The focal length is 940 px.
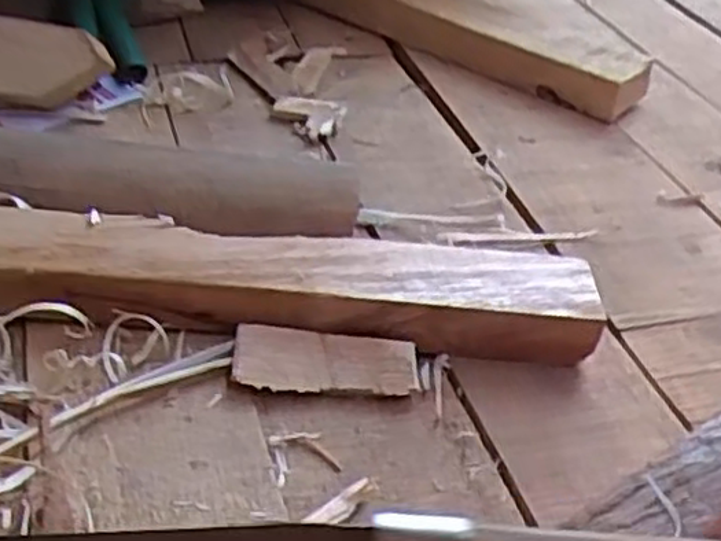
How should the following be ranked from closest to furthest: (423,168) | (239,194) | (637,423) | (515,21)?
(637,423) → (239,194) → (423,168) → (515,21)

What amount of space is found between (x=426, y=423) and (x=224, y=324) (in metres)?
0.101

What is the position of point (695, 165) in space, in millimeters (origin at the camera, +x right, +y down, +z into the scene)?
(212, -66, 602)

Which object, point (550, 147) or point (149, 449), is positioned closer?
point (149, 449)

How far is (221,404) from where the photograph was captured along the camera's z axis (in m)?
0.391

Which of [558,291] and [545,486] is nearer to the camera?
[545,486]

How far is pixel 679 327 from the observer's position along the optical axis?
46.6cm

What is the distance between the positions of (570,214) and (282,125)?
0.194 meters

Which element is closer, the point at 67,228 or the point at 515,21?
the point at 67,228

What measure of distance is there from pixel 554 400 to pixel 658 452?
4.8 centimetres

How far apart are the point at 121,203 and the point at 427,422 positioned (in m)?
0.191

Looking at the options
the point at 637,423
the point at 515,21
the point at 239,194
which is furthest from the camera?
the point at 515,21

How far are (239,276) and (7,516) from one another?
5.48 inches

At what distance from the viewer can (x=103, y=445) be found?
0.366 meters

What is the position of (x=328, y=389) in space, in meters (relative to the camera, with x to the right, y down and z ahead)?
(-0.013, 0.051, 0.400)

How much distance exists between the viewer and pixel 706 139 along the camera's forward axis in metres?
0.635

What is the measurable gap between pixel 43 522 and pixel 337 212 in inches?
8.57

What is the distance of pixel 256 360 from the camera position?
40.0 cm

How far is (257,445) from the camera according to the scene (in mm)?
376

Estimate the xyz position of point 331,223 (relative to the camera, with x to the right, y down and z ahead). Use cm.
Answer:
(-1.5, -2.4, 48.4)

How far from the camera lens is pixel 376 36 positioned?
74.2 centimetres

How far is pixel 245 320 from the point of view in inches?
16.51

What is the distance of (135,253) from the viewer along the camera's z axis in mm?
421
